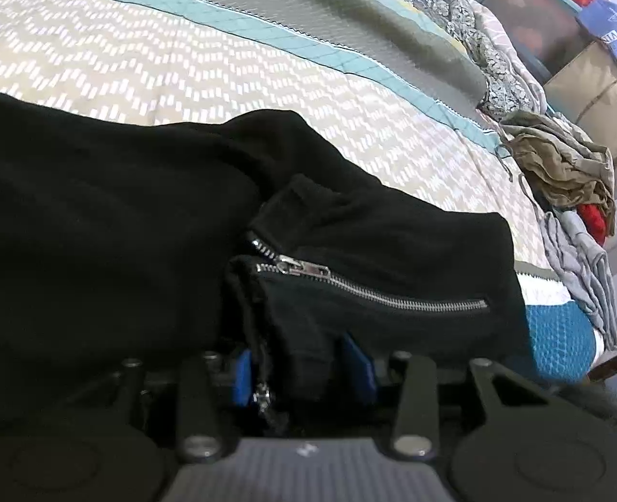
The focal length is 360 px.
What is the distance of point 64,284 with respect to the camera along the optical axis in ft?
0.400

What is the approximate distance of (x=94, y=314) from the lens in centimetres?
12.5

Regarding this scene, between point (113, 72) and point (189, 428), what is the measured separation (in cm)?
26.2

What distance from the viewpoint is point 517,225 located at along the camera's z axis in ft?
1.491

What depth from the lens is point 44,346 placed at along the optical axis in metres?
0.108

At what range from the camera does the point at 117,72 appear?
219 millimetres

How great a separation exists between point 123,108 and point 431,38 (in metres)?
0.676

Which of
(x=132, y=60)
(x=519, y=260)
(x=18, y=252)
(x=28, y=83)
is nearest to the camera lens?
(x=18, y=252)

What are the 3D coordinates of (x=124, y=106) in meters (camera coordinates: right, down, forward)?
(-0.125, -0.099, 0.208)

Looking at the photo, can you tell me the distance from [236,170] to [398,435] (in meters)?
0.155

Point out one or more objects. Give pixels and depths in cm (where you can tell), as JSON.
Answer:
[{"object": "quilted bed", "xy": [115, 55], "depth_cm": 23.0}, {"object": "silver zipper", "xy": [375, 293]}]

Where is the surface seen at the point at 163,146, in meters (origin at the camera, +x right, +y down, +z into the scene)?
(-0.075, -0.055, 0.171)

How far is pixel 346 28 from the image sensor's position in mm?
541

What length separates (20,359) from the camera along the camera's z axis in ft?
0.326

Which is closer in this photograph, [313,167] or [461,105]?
[313,167]

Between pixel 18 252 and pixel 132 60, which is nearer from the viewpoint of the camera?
pixel 18 252

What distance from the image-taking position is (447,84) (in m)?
0.692

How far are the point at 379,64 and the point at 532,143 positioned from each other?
14.18 inches
